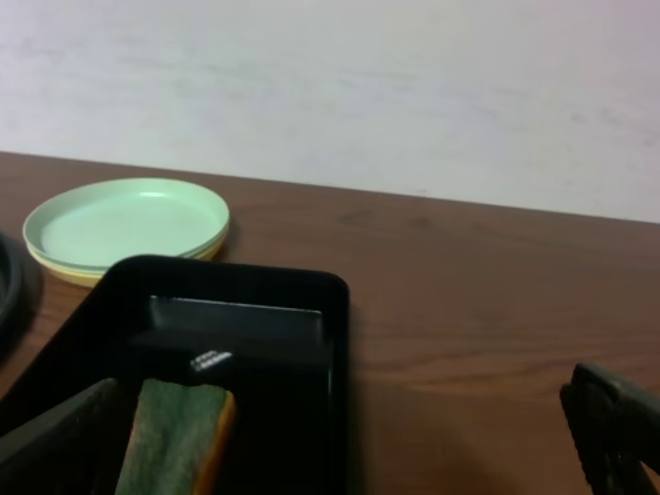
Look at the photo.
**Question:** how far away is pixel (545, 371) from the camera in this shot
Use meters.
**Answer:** It's roughly 0.349 m from the lens.

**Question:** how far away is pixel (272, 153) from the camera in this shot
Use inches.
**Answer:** 24.0 in.

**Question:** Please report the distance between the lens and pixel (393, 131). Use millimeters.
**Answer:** Pixel (393, 131) sits about 584 mm away.

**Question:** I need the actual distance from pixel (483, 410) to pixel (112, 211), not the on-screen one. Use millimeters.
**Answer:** Best guess: 408 mm.

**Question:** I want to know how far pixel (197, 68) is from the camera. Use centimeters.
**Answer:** Pixel (197, 68) sits about 56.0 cm away.

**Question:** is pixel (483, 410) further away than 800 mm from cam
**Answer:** No.

